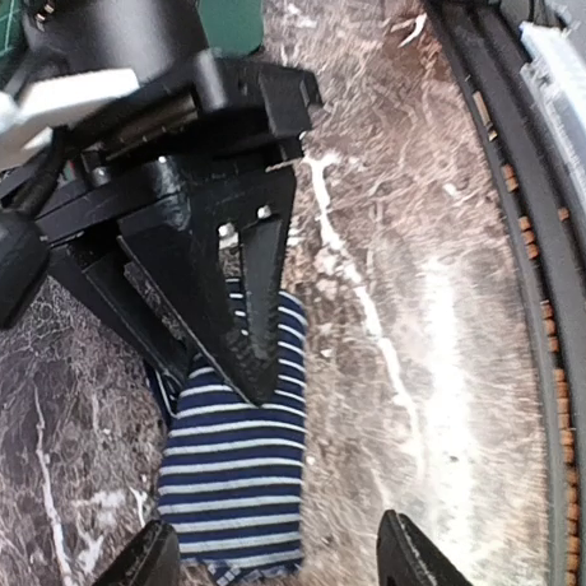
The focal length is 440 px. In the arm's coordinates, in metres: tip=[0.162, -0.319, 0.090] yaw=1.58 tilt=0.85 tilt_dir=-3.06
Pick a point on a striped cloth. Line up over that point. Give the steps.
Striped cloth: at (229, 484)
Going straight down, the gripper lands at: (288, 526)
Error right in the image ≈ -0.018 m
Error up in the image ≈ 0.014 m
Image right, in the arm's axes = (cos(yaw), sin(yaw)) = (cos(1.58), sin(1.58)) = (-0.009, 1.000)
Image up, in the arm's axes = (-sin(yaw), cos(yaw)) = (-1.000, -0.009)
Move = error right * image right + error up * image up = -0.018 * (-0.009, 1.000) + 0.014 * (-1.000, -0.009) = (-0.014, -0.018) m
New position = tip + move = (0.162, -0.319) + (-0.014, -0.018) = (0.148, -0.337) m
Length of the move = sqrt((-0.014)^2 + (-0.018)^2) = 0.023 m
Lined up to begin with (within 0.02 m)? 0.023 >= 0.02, so no
